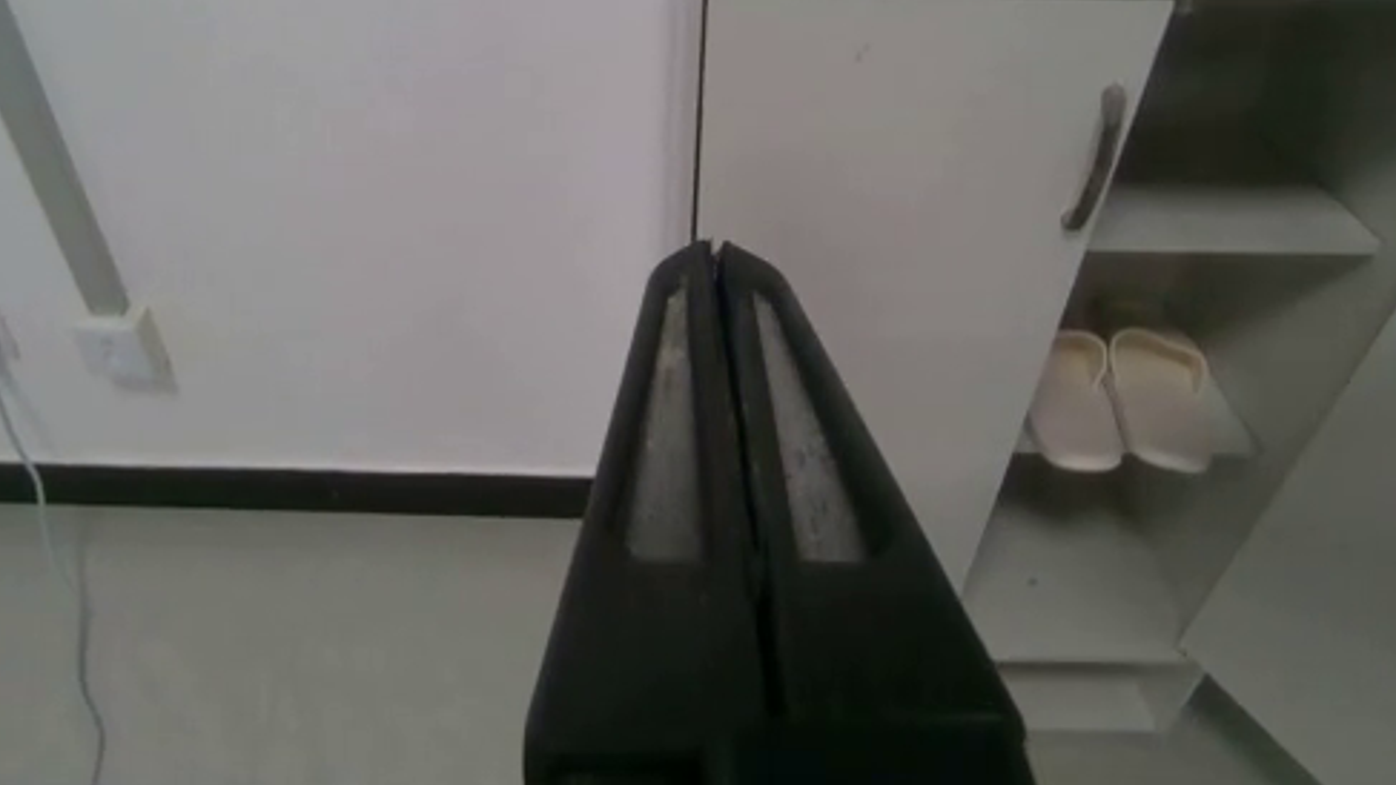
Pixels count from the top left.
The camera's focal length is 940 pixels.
(1) To grab the curved metal handle at pixel (1079, 213), should the gripper move toward the right or left side of the image?
Options: right | left
Solution: right
(2) Which wording, closer to or farther from, turns 'the white slipper at pixel (1153, 359) is ___ the lens than the curved metal handle at pixel (1079, 213)' into an incorrect statement?
Options: closer to | farther from
Solution: closer to
(3) Suppose the lens is sharp at the distance of the white slipper at pixel (1153, 359). Is the curved metal handle at pixel (1079, 213) blurry from being behind the focus or in front of the focus?
Options: behind the focus | in front of the focus
Solution: in front of the focus
